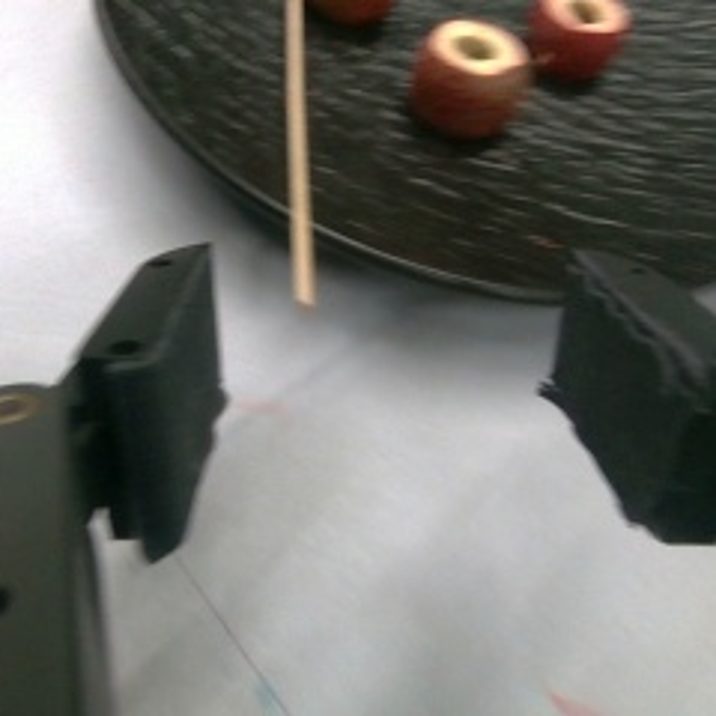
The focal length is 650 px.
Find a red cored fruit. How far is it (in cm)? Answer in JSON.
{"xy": [469, 82], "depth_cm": 16.0}
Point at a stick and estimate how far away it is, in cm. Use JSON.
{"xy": [299, 132], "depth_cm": 15.3}
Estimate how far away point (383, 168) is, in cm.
15.6
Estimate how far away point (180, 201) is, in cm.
15.8
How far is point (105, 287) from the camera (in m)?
0.143
